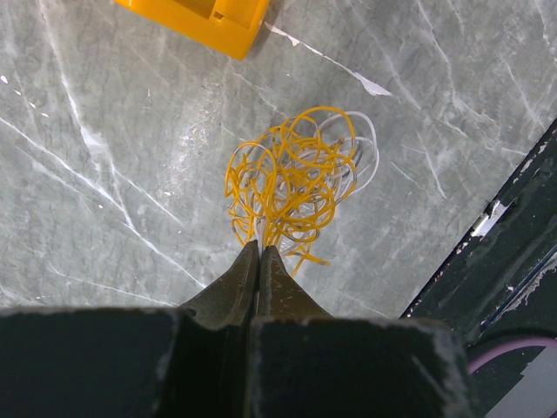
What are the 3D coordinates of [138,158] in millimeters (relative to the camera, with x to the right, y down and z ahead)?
(-93, -35, 228)

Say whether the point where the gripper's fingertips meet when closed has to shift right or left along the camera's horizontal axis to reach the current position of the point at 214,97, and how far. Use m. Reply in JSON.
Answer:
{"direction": "left", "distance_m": 0.033}

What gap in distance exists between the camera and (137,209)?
0.791 ft

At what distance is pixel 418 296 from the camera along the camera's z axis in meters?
0.27

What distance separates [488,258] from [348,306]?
0.11m

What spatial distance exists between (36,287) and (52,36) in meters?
0.19

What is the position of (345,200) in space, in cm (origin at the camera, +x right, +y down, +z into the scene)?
(4.8, -0.7, 23.8)

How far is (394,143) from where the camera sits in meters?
0.22

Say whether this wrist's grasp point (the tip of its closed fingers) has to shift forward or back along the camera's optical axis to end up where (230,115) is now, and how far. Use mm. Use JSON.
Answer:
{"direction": "forward", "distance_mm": 68}

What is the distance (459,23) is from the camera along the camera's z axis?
19.7 cm

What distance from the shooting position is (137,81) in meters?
0.21

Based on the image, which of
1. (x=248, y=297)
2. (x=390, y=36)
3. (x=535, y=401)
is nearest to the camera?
(x=248, y=297)

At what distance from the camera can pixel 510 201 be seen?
23.6 centimetres

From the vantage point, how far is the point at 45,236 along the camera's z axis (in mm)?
249

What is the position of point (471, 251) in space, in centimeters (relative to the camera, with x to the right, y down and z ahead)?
(14.4, 3.0, 25.1)

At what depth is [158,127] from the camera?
220mm

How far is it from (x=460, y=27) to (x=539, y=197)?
129 mm

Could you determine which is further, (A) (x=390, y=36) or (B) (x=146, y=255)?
(B) (x=146, y=255)

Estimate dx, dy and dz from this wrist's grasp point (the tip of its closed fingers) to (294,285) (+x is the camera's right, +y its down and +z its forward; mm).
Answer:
(11, 3, -52)

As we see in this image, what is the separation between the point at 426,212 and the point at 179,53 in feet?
0.64

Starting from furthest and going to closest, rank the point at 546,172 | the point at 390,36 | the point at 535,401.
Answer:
the point at 535,401 → the point at 546,172 → the point at 390,36

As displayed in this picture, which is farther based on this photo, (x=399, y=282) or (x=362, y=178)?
(x=399, y=282)

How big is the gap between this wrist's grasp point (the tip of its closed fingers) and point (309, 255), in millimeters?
105

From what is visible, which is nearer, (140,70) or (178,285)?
(140,70)

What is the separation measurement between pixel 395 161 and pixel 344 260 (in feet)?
0.27

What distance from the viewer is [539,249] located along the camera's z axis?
248mm

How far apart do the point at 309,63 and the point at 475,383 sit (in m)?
0.30
